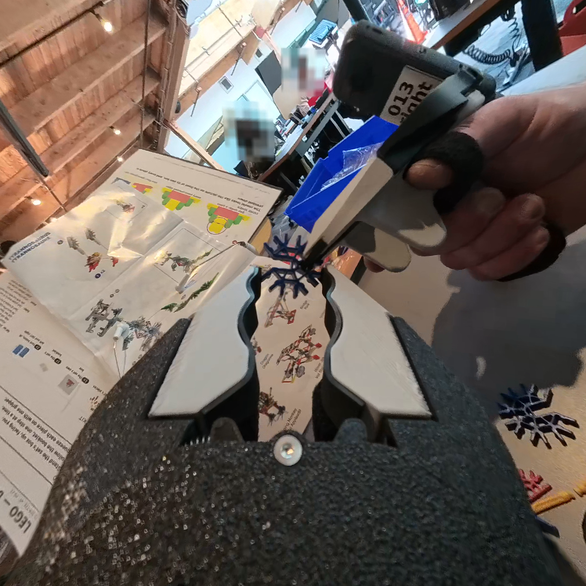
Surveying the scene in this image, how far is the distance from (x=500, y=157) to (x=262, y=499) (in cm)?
19.7

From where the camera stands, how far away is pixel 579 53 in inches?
13.34

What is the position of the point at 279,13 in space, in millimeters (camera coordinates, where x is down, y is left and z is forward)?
(-5646, 275, 4973)

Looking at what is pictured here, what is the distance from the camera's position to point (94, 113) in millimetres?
4616

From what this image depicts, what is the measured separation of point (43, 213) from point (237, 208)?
6.913 m

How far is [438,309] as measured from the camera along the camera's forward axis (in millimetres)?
262

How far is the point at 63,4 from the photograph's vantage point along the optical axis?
2552 mm

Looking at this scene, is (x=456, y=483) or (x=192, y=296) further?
(x=192, y=296)

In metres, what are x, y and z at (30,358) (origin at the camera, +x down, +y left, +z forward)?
(0.072, 0.288, 0.270)

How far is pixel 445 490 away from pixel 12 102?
17.629 ft

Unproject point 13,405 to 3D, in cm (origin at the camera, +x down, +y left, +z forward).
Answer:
(11.4, 28.4, 24.9)

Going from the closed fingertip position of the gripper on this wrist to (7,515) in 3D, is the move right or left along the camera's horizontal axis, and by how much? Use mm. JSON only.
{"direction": "left", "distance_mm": 243}

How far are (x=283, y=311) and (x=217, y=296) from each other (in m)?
0.127

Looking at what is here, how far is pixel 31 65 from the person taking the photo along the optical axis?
3.035 meters

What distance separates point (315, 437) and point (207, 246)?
0.848 feet

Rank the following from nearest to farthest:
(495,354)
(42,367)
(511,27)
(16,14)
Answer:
(495,354)
(42,367)
(511,27)
(16,14)

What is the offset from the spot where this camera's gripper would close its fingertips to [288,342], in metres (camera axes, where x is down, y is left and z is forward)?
(0.059, 0.004, 0.063)

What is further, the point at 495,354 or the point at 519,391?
the point at 495,354

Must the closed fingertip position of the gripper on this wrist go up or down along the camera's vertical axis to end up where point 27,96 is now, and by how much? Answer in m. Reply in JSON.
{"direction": "up", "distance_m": 2.589}

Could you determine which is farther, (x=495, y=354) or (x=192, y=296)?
(x=192, y=296)

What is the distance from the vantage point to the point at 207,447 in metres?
0.052

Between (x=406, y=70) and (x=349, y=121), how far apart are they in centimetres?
358.4

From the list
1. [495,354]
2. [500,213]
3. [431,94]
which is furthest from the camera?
[495,354]

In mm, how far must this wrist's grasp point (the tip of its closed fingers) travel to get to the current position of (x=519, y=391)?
188

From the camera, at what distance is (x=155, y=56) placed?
4873 millimetres

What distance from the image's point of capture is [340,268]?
1.324 ft

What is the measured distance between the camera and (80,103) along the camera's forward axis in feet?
13.519
